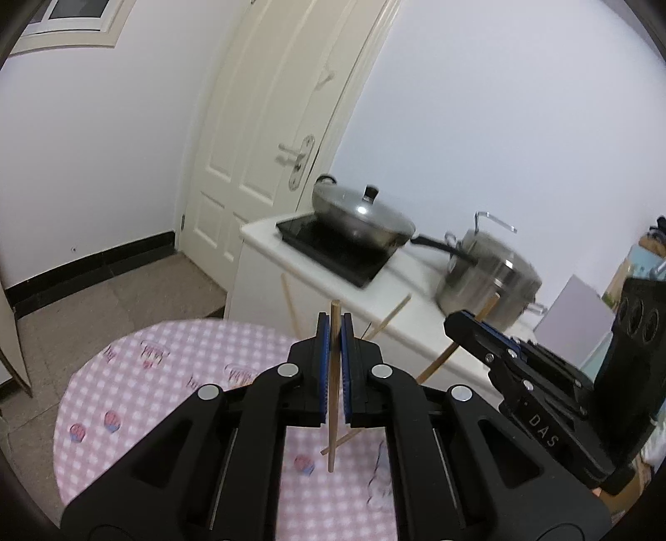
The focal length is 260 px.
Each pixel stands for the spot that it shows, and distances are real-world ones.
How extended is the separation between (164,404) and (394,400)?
0.361 metres

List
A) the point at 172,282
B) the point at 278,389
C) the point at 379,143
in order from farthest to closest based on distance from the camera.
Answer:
the point at 172,282 → the point at 379,143 → the point at 278,389

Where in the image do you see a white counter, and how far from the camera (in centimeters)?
[408, 308], 61.6 centimeters

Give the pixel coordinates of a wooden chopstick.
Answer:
(331, 416)

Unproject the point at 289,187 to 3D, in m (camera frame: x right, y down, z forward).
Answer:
(-0.204, -0.305, 1.100)

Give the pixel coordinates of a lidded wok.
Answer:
(362,217)

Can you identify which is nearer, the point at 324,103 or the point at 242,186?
the point at 324,103

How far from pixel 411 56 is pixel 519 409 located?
107.9cm

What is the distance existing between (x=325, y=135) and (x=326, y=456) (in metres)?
1.029

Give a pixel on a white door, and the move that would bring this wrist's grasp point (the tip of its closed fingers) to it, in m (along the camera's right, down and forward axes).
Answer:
[258, 166], offset (-0.366, -0.469, 1.015)

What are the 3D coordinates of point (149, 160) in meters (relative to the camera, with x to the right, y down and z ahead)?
(-1.076, -0.557, 1.133)

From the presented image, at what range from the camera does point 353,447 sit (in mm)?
317

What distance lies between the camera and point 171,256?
1532 mm

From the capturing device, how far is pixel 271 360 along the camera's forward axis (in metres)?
0.416

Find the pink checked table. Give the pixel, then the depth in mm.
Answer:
(166,374), 298 mm

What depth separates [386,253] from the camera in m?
0.756

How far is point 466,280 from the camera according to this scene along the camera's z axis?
59.6 centimetres

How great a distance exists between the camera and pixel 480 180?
0.776 m

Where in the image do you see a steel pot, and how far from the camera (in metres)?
[487, 279], 0.554 metres

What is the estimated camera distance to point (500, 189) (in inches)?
29.63

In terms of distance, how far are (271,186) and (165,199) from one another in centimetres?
84.8

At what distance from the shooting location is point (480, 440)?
0.044m

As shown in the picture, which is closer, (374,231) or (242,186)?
(374,231)
